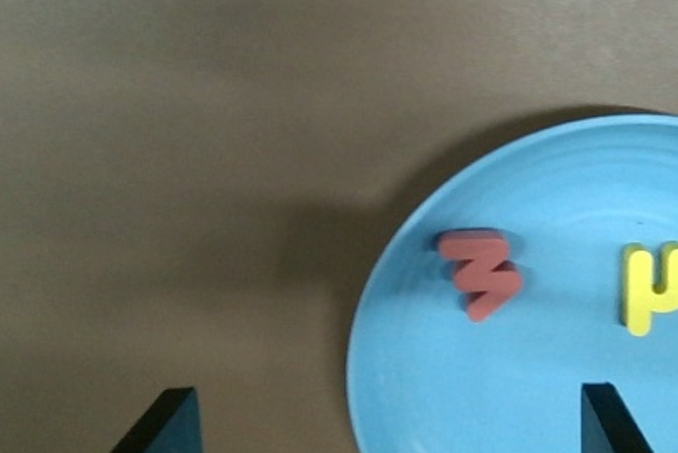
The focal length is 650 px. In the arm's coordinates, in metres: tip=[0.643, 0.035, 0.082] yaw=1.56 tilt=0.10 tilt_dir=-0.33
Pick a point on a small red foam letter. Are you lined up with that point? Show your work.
Small red foam letter: pixel (485, 273)
Going straight down, the gripper lands at: (409, 281)
Error right in the picture ≈ 0.027 m
Error up in the picture ≈ 0.002 m
Picture right, in the arm's axes = (cos(yaw), sin(yaw)) = (cos(1.56), sin(1.56)) = (0.011, 1.000)
Picture up, in the arm's axes = (-sin(yaw), cos(yaw)) = (-1.000, 0.011)
Move = error right × picture right + error up × picture up = 0.027 × (0.011, 1.000) + 0.002 × (-1.000, 0.011) = (-0.002, 0.027) m
New position = tip + move = (0.643, 0.035) + (-0.002, 0.027) = (0.641, 0.062) m
Distance to move = √((-0.002)² + 0.027²) = 0.027 m
Lined up (within 0.02 m)? 0.027 ≥ 0.02, so no
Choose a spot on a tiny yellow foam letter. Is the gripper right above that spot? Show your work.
Tiny yellow foam letter: pixel (643, 298)
Going straight down, the gripper lands at: (409, 281)
Error right in the picture ≈ 0.085 m
Error up in the picture ≈ -0.007 m
Picture right, in the arm's axes = (cos(yaw), sin(yaw)) = (cos(1.56), sin(1.56)) = (0.011, 1.000)
Picture up, in the arm's axes = (-sin(yaw), cos(yaw)) = (-1.000, 0.011)
Move = error right × picture right + error up × picture up = 0.085 × (0.011, 1.000) + (-0.007) × (-1.000, 0.011) = (0.008, 0.085) m
New position = tip + move = (0.643, 0.035) + (0.008, 0.085) = (0.651, 0.120) m
Distance to move = √(0.008² + 0.085²) = 0.085 m
Lined up (within 0.02 m)? 0.085 ≥ 0.02, so no
